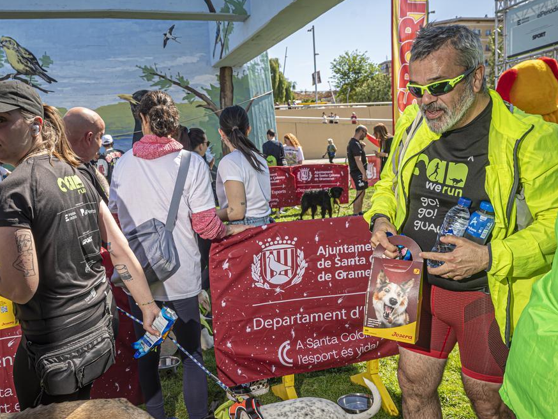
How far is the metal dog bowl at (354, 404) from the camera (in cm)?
332.4
